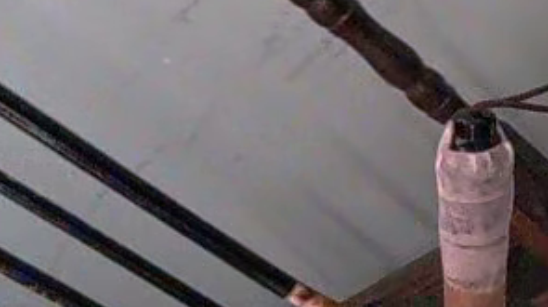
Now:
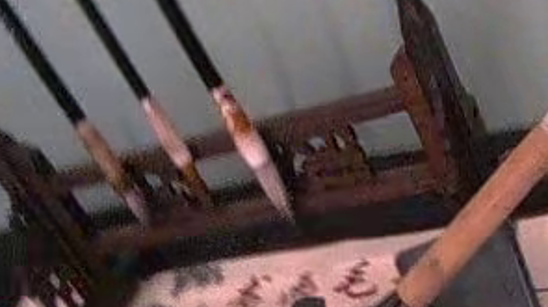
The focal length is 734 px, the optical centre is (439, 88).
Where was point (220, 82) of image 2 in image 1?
[292, 283]
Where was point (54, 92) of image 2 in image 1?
out of view
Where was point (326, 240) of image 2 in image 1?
out of view
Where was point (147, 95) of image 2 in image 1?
out of view
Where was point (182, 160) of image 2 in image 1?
out of view
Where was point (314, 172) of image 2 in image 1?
out of view
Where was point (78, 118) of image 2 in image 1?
out of view
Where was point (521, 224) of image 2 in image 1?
out of view
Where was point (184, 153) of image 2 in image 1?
out of view
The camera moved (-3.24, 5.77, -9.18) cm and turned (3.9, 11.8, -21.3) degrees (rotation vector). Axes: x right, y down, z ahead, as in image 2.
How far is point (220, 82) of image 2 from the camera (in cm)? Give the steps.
Same point in image 1: (292, 283)
Lens distortion: small
With the camera's turn undone = (292, 283) rotated by (-3.9, -11.8, 21.3) degrees = (46, 250)
Parallax in x = 46 - 220 = -174 px
Pixels from centre = 46 - 439 = -393 px
Depth = (focal length * move right - pixels from centre * move ahead) / parallax = (734 * (-3.24) - (-393) * (-9.18)) / (-174) = (-2378.16 - 3607.74) / (-174) = -5985.9 / (-174) = 34.4 cm
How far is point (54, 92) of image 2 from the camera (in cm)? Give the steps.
Same point in image 1: out of view, so can't triangulate
Depth ~ 35.5 cm
